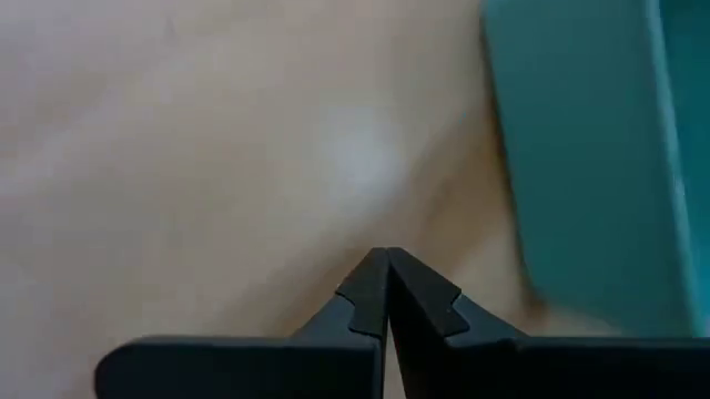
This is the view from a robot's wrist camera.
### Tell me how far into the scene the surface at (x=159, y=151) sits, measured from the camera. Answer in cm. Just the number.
9.8

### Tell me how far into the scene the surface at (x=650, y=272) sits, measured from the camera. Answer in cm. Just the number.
9.5

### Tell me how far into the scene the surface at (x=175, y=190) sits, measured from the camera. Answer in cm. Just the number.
9.9

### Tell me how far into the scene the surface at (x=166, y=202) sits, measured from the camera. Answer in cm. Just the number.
9.8

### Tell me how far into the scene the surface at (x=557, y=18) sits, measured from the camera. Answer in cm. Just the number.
10.2

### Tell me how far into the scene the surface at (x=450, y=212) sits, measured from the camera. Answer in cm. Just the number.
13.3

